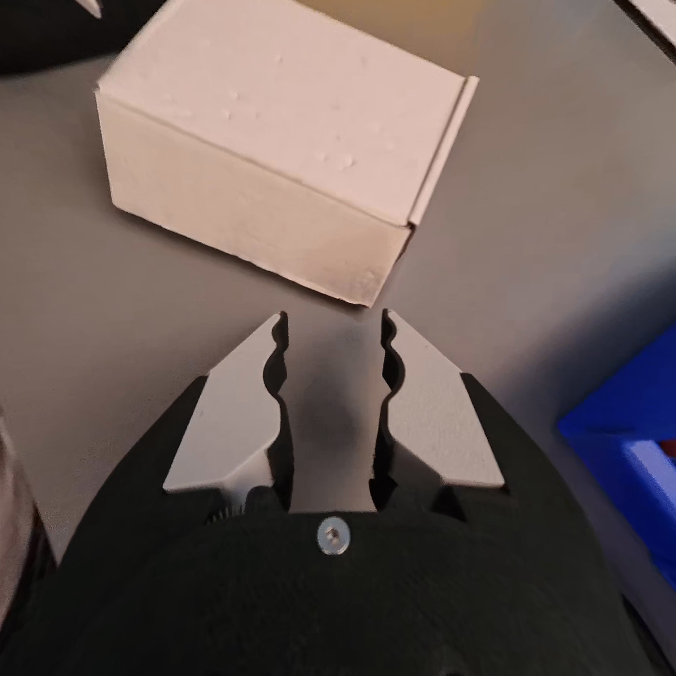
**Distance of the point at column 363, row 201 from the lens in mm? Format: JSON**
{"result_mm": 125}

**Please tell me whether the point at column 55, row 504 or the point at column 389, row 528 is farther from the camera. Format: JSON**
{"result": "point at column 55, row 504"}

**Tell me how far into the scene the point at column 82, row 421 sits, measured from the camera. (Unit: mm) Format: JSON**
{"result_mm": 138}

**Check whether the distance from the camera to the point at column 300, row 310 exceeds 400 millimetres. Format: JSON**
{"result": false}

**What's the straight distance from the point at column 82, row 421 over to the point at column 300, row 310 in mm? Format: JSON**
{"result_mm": 121}

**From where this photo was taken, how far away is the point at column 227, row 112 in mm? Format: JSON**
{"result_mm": 128}

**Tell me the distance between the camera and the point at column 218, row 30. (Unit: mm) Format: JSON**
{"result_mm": 138}

